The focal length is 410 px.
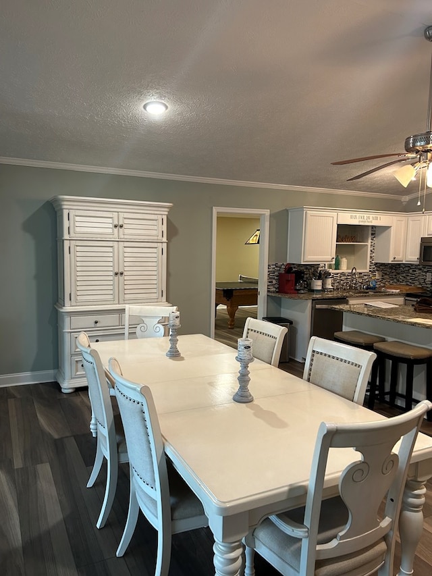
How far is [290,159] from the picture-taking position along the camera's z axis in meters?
4.62

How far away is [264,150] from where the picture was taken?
14.1ft

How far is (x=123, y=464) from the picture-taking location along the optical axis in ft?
9.70

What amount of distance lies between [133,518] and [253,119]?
3.08 metres

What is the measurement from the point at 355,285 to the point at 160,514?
5501 mm

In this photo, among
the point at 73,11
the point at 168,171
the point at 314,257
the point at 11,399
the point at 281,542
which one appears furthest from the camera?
the point at 314,257

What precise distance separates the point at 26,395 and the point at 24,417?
586 mm

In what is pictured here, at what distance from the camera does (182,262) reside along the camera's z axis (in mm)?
5168

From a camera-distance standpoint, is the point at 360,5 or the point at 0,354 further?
the point at 0,354

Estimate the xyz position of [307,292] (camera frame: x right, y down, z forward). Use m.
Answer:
(1.31, 0.06, 5.82)

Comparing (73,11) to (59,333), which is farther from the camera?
(59,333)

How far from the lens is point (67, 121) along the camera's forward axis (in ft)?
11.2

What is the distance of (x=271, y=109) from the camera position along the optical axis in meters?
3.28

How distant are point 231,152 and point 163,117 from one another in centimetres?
111

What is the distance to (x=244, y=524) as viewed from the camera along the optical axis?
1.26 metres

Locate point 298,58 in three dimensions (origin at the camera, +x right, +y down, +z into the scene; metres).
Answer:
(0.51, -1.44, 2.54)

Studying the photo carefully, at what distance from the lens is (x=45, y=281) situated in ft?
14.6

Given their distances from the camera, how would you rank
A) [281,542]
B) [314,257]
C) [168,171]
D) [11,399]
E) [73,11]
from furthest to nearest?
[314,257], [168,171], [11,399], [73,11], [281,542]

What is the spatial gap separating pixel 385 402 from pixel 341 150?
264 centimetres

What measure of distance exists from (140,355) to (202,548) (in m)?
1.21

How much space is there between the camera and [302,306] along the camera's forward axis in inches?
215

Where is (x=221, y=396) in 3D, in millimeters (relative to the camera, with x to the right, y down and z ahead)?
(26, 545, 2049)

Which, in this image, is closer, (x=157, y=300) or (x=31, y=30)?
(x=31, y=30)
